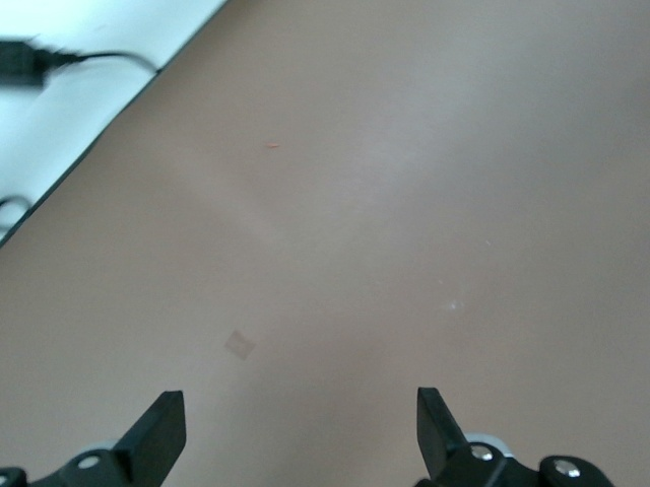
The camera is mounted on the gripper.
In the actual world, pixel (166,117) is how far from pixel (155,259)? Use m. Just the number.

0.169

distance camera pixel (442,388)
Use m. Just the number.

0.443

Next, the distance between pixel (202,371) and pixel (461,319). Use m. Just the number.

0.301

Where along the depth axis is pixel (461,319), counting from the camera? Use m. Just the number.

0.447

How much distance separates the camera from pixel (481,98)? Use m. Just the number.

0.460

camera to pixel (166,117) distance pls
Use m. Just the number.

0.464

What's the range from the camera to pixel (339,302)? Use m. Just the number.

0.450

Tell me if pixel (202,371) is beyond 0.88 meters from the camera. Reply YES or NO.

NO.

